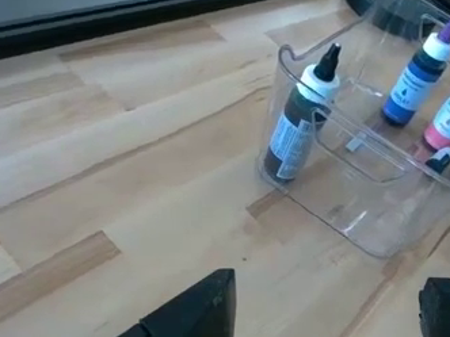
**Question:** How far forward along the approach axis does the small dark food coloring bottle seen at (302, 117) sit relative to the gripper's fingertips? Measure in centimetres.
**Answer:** The small dark food coloring bottle seen at (302, 117) is 22.6 centimetres ahead.

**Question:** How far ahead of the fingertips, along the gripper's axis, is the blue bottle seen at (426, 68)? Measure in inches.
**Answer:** 14.1 inches ahead.

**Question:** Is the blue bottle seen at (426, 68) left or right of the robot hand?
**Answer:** From what I can see, right.

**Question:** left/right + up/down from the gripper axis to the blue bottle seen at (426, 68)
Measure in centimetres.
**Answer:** To center the blue bottle seen at (426, 68) on the tool axis, the gripper moves 12.1 centimetres right and 4.5 centimetres up.

